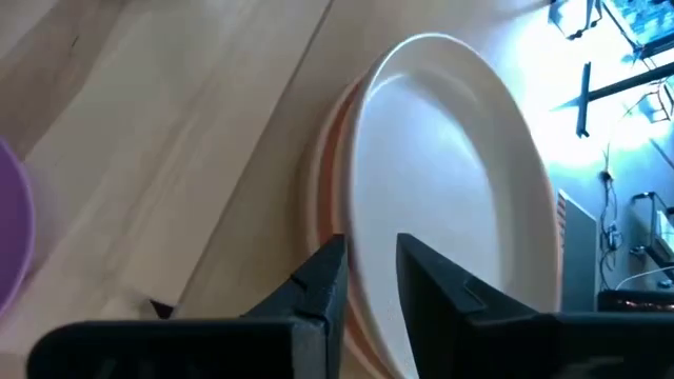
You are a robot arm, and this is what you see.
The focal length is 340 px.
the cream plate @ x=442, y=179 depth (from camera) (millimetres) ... 193
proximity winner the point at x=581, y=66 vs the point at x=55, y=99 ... point at x=55, y=99
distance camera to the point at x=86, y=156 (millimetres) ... 242
